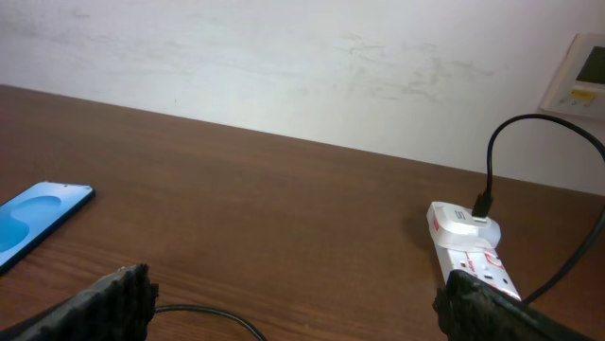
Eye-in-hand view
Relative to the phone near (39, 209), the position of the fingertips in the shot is lower.
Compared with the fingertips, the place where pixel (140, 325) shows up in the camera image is lower.
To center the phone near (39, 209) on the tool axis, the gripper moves 29.6 centimetres to the left and 11.3 centimetres down.
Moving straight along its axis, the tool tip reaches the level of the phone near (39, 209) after 21.9 centimetres.
